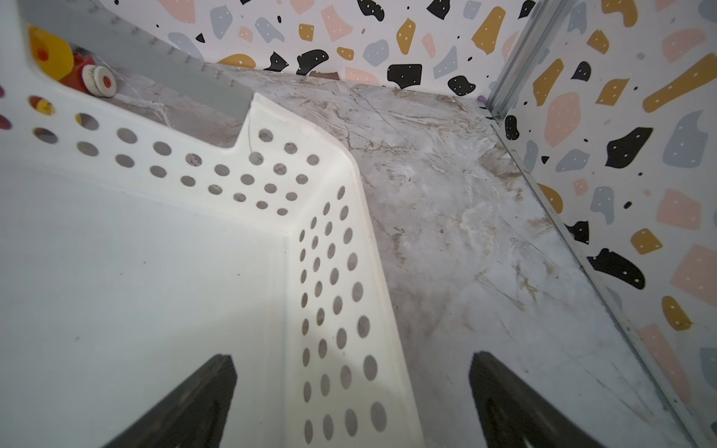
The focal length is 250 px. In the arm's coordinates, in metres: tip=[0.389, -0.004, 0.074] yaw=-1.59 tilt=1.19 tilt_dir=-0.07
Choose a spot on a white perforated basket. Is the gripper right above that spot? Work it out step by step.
White perforated basket: pixel (177, 254)
Spot straight below the gripper: (349, 376)
Error right in the image ≈ -0.107 m
Error up in the image ≈ 0.064 m
Image right, in the arm's axes = (cos(yaw), sin(yaw)) = (cos(-1.59), sin(-1.59)) = (-0.019, -1.000)
Image up, in the arm's axes = (-sin(yaw), cos(yaw)) = (1.000, -0.019)
Move = error right × image right + error up × image up = -0.107 × (-0.019, -1.000) + 0.064 × (1.000, -0.019) = (0.066, 0.106) m
New position = tip + move = (0.389, -0.004) + (0.066, 0.106) = (0.455, 0.102) m
Distance to move = √(0.066² + 0.106²) = 0.125 m
Lined up (within 0.02 m)? 0.125 ≥ 0.02, so no
